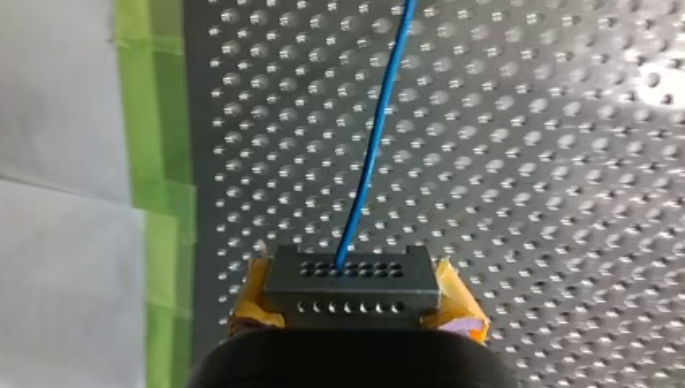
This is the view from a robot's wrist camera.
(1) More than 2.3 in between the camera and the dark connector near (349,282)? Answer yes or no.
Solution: yes
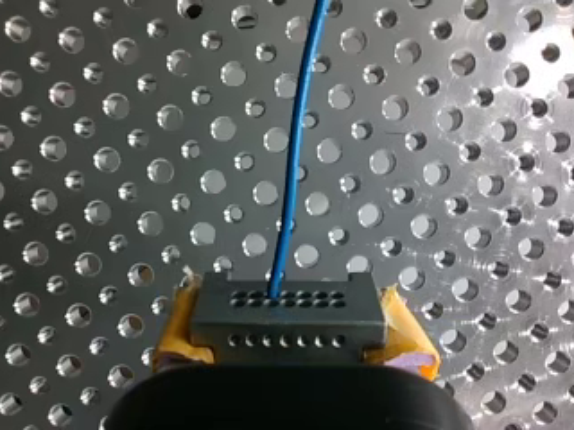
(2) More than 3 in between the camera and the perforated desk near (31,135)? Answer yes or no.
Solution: yes
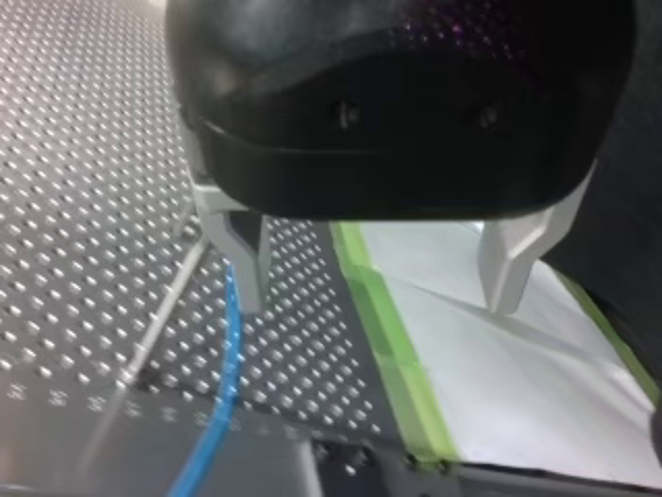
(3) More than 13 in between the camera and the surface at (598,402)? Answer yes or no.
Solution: yes
